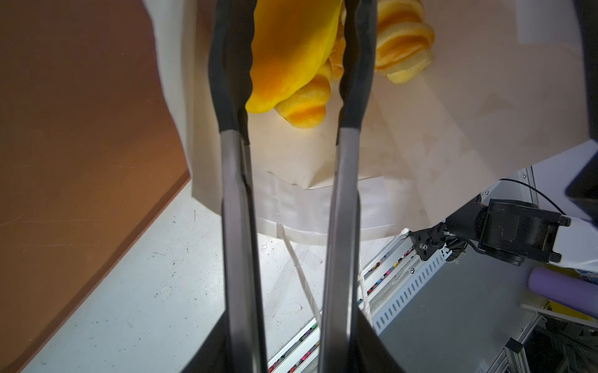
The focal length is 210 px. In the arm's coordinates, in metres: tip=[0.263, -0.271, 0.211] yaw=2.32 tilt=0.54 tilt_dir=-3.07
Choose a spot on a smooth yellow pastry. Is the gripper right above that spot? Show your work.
Smooth yellow pastry: pixel (291, 48)
Spot straight below the gripper: (291, 304)
Error right in the picture: about 0.022 m
Error up in the picture: about 0.135 m
Picture right, in the arm's axes = (cos(yaw), sin(yaw)) = (cos(2.32), sin(2.32)) = (-0.681, 0.732)
Picture up, in the arm's axes = (-sin(yaw), cos(yaw)) = (-0.732, -0.681)
Move = error right * picture right + error up * picture up = 0.022 * (-0.681, 0.732) + 0.135 * (-0.732, -0.681) = (-0.114, -0.076) m
Goal = tip + move = (0.263, -0.271) + (-0.114, -0.076) = (0.149, -0.347) m
Length of the move = sqrt((-0.114)^2 + (-0.076)^2) = 0.137 m
Lined up (within 0.02 m)? 0.137 >= 0.02, so no
